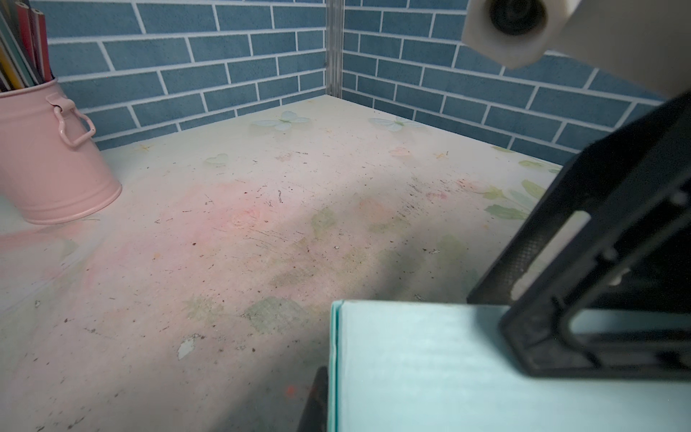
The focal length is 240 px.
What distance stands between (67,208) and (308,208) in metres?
0.26

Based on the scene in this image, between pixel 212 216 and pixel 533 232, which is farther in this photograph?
pixel 212 216

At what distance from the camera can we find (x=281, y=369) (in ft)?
0.55

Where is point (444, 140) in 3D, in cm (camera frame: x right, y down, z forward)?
(20.7, -17.1, 46.4)

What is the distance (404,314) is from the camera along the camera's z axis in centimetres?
7.8

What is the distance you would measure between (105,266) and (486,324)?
30.5 cm

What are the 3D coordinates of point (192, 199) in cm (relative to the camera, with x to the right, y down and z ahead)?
(-18.1, -4.2, 30.5)

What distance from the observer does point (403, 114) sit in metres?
0.62

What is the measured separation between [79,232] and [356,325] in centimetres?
33.6

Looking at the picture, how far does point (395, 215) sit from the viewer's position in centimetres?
29.3

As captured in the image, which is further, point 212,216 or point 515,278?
point 212,216

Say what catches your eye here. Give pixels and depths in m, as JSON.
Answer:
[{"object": "cup", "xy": [49, 157], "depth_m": 0.237}, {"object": "box", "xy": [448, 366], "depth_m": 0.067}]

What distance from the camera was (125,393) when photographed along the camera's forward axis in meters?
0.15

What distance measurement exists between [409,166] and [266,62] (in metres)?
0.42

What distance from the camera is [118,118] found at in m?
0.42

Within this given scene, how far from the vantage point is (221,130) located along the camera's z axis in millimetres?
468

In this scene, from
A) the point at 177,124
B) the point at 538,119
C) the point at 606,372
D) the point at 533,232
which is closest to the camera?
the point at 606,372

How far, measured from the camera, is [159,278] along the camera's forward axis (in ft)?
0.72
